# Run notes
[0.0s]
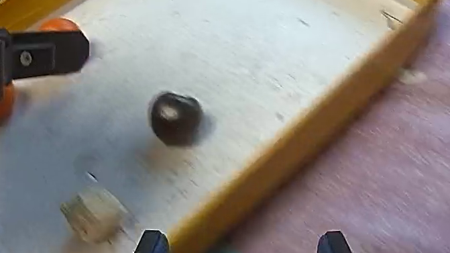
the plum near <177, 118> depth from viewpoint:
203 mm.
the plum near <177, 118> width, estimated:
27 mm.
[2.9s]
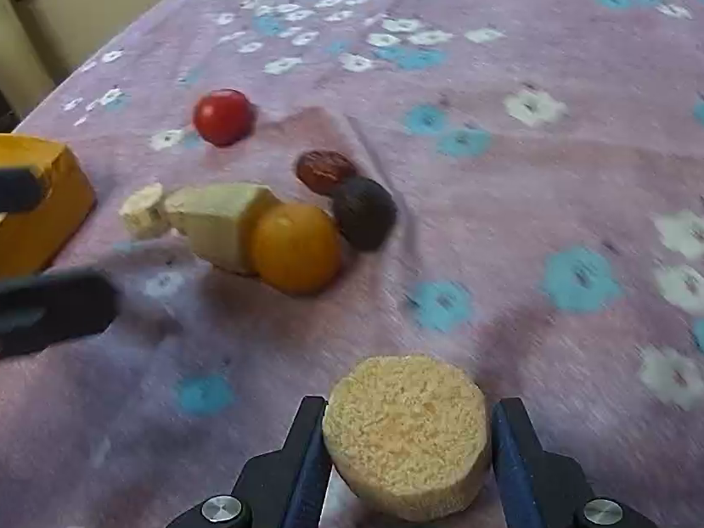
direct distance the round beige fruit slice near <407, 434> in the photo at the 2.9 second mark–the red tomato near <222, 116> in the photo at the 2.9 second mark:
215 mm.
